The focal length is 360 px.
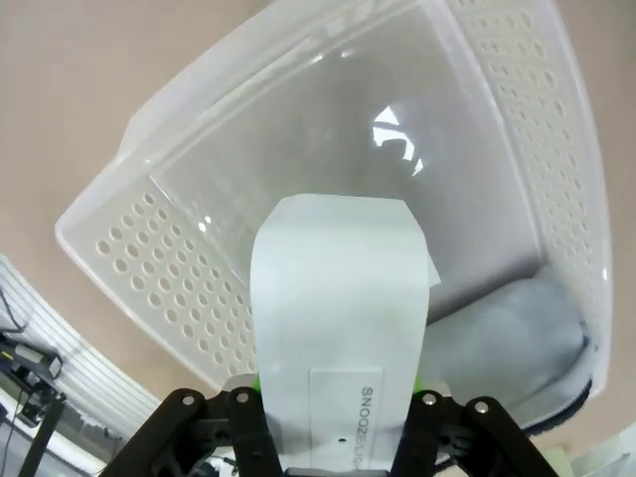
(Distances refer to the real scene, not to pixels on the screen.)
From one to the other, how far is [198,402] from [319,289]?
0.177 ft

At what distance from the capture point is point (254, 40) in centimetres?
16.1

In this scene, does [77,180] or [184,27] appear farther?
[77,180]

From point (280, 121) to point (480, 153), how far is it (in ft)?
0.362

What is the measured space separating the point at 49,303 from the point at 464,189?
365 millimetres

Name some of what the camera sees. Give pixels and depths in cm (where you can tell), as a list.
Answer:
- box (328, 139): 18.7 cm
- basket (180, 269)
- grey pouch (507, 339): 19.5 cm

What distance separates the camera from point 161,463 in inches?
3.09

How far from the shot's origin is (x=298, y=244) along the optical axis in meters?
0.085

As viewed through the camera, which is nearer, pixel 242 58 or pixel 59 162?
pixel 242 58

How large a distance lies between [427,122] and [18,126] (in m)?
0.278

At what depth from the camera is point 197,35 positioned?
0.161 metres

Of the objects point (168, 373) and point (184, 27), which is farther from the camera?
point (168, 373)

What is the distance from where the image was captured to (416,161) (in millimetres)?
188

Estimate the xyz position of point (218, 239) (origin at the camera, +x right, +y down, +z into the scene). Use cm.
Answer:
(-6.0, -0.6, 22.6)

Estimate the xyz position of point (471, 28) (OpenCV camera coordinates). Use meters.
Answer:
(0.077, -0.107, 0.141)

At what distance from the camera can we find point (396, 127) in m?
0.179

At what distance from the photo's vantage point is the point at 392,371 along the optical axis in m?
0.090

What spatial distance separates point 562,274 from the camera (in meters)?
0.191
